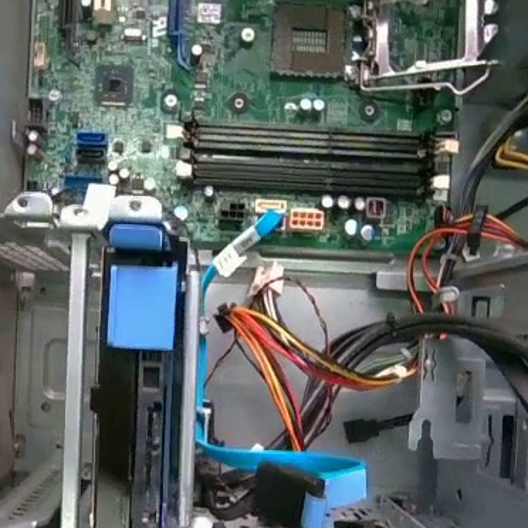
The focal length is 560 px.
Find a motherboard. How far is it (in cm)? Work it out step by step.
Pixel: (223, 107)
Opposite edges: (30, 113), (453, 128)
Size in pixels = √((453 − 30)² + (128 − 113)²) = 423 px
Actual size ≈ 24.1 cm
Distance from the camera = focal length × actual size ÷ size in pixels = 560 × 24.1 ÷ 423 = 31.9 cm
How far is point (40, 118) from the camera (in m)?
0.31
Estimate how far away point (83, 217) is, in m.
0.18
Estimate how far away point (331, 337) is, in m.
0.34
